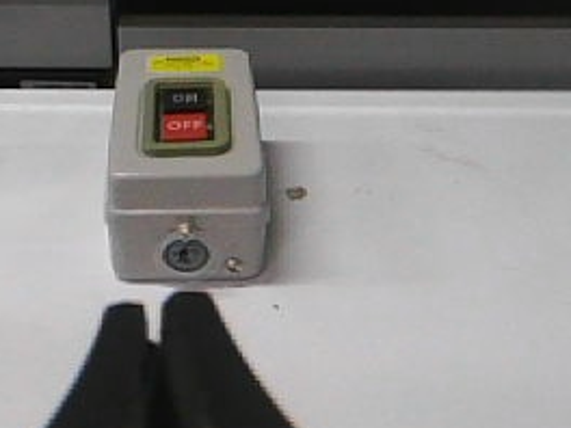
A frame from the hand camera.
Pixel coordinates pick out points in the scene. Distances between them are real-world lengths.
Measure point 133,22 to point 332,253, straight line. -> 16.4 cm
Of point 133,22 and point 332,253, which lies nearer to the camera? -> point 332,253
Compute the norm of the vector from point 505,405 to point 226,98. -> 14.8 cm
